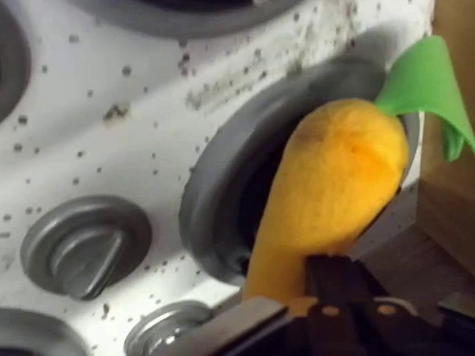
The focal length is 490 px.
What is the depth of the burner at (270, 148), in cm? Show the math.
True size ≈ 10.8 cm
Edge pixels: (194, 257), (333, 61)
Apparent size = √((333 − 194)² + (257 − 61)²) = 240 px
Depth = focal length × true size ÷ apparent size = 490 × 10.8 ÷ 240 = 22.1 cm
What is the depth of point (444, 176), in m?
0.284
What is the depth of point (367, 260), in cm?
34.8
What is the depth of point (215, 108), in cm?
19.1
